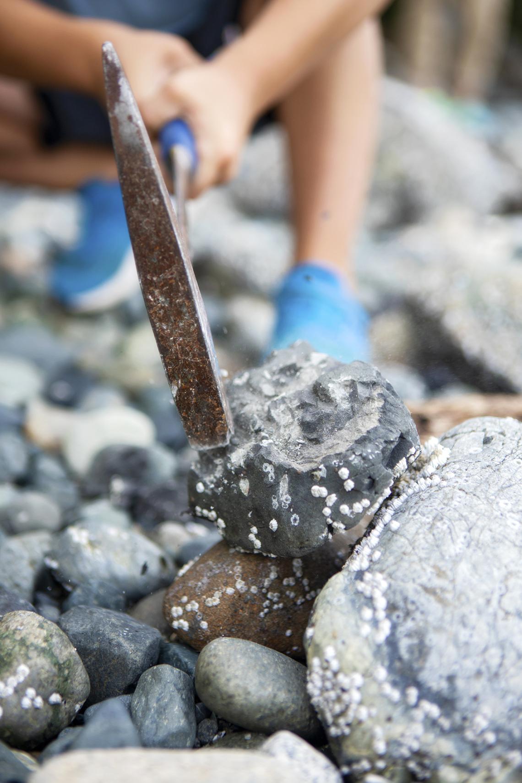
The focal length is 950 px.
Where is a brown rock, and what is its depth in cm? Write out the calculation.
Position in the image: (251, 596)
Edge pixels: (165, 615), (344, 563)
Size in pixels = sqrt((344 - 165)^2 + (615 - 563)^2) = 186 px
True size ≈ 9.8 cm
Depth = focal length * true size / size in pixels = 950 * 9.8 / 186 = 50.1 cm
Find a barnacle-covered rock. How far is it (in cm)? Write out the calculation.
Position in the image: (303, 453)
Edge pixels: (217, 524), (387, 383)
Size in pixels = sqrt((387 - 217)^2 + (524 - 383)^2) = 221 px
True size ≈ 11.2 cm
Depth = focal length * true size / size in pixels = 950 * 11.2 / 221 = 48.1 cm
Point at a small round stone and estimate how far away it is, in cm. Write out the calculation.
Position in the image: (255, 687)
Edge pixels: (198, 658), (319, 723)
Size in pixels = sqrt((319 - 198)^2 + (723 - 658)^2) = 137 px
True size ≈ 6.5 cm
Depth = focal length * true size / size in pixels = 950 * 6.5 / 137 = 45.1 cm
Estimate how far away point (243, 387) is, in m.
0.522
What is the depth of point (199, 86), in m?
0.665
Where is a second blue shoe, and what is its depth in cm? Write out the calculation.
Position in the image: (97, 253)
Edge pixels: (86, 312), (110, 182)
Size in pixels = sqrt((110 - 86)^2 + (312 - 182)^2) = 132 px
True size ≈ 13.9 cm
Depth = focal length * true size / size in pixels = 950 * 13.9 / 132 = 100.0 cm
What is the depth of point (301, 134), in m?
0.891
